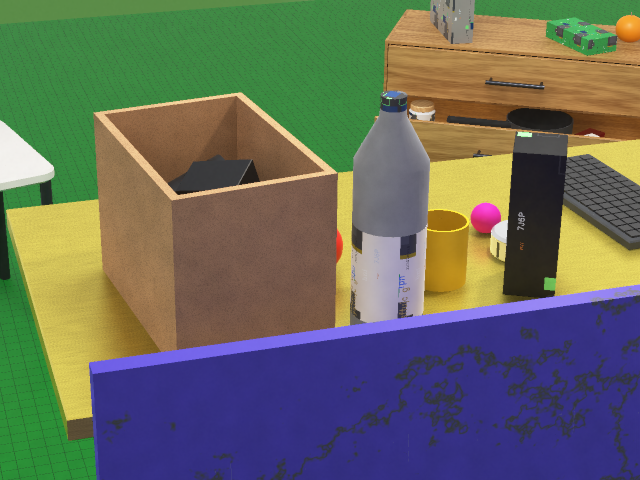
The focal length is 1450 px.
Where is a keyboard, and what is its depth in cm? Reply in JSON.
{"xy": [603, 199], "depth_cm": 210.2}
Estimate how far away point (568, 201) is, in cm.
210.8
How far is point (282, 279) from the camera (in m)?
1.68
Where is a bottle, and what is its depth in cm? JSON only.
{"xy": [389, 218], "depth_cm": 164.0}
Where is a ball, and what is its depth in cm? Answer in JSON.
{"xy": [485, 217], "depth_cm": 200.6}
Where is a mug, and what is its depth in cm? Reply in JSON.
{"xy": [446, 250], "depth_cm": 184.3}
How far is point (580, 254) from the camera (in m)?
1.97
